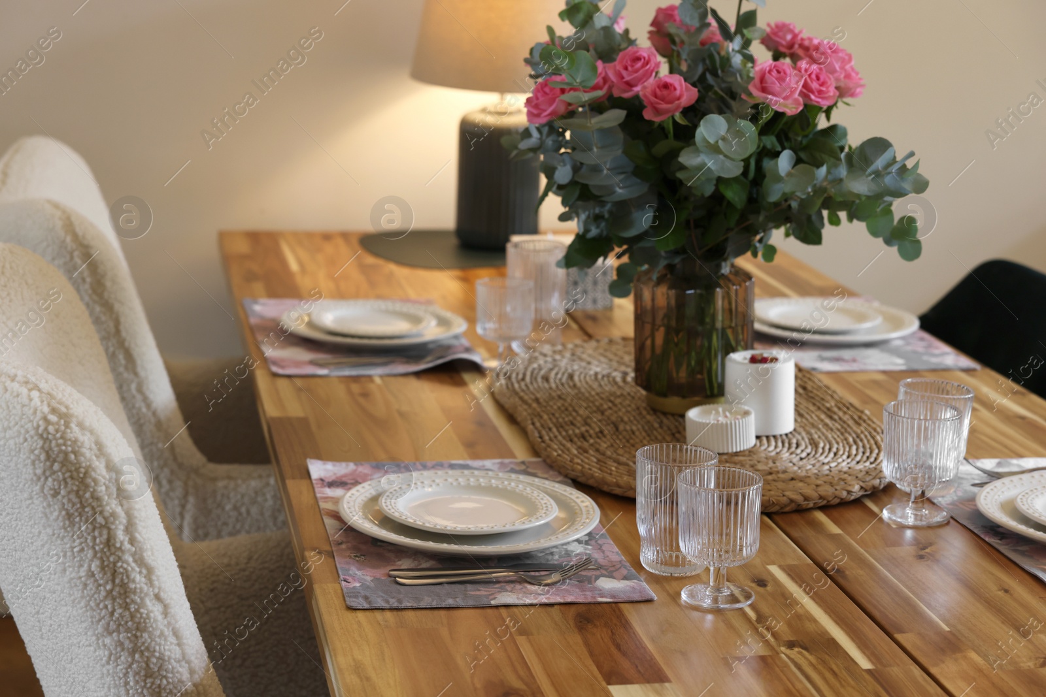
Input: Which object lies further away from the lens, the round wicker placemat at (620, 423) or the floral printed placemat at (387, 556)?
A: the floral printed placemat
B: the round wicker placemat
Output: B
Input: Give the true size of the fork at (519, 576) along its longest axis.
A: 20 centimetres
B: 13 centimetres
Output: A
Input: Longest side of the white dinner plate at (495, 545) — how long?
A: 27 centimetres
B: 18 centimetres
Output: A
